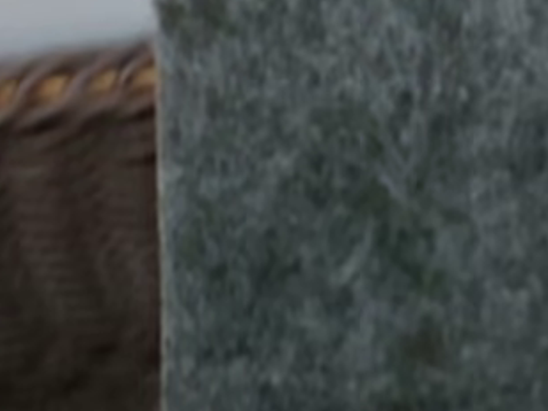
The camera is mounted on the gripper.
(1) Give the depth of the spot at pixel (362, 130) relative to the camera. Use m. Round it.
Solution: Around 0.09 meters.
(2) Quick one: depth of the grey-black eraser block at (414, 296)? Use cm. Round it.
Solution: Around 9 centimeters.
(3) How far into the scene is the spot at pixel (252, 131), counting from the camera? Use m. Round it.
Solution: Around 0.09 meters.
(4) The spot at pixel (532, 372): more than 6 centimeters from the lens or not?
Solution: Yes.
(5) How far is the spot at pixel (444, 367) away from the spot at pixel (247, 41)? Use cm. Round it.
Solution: Around 3 centimeters.
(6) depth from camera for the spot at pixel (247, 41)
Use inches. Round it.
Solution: Around 4 inches.
